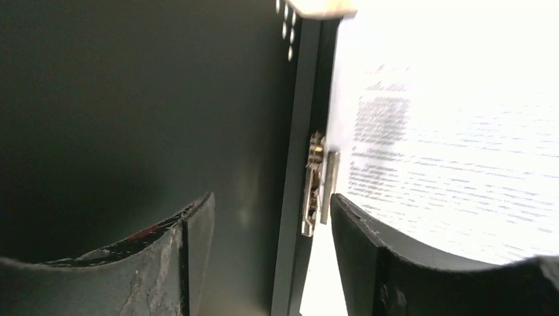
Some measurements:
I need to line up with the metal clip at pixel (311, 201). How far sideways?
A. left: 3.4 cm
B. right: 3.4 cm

B

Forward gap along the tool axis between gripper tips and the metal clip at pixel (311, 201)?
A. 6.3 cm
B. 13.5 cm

A

